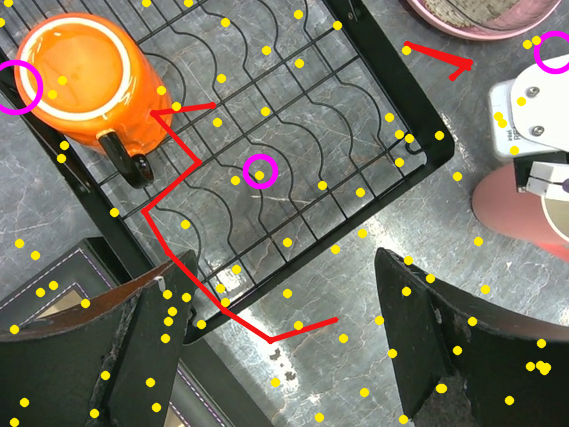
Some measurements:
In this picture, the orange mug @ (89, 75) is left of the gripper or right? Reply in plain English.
In this image, the orange mug @ (89, 75) sits on the gripper's left.
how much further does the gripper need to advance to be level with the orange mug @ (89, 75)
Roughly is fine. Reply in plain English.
The forward offset of the orange mug @ (89, 75) from the gripper's fingertips along the gripper's axis is 142 mm.
